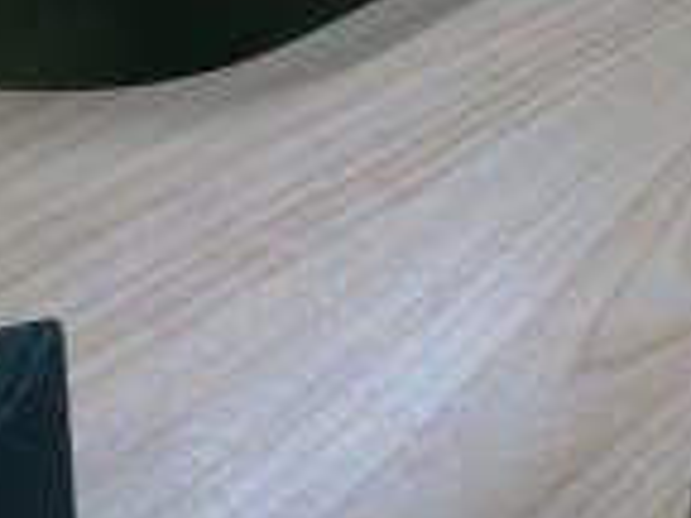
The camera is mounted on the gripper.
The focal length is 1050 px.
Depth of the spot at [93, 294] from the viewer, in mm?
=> roughly 170 millimetres
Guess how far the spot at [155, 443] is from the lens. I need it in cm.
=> roughly 15.1 centimetres
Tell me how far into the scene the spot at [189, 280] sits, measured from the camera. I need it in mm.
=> roughly 174 millimetres
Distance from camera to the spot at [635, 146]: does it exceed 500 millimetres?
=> nope
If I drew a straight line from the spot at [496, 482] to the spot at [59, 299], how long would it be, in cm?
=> roughly 7.6 centimetres
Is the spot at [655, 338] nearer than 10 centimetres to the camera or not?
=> nope
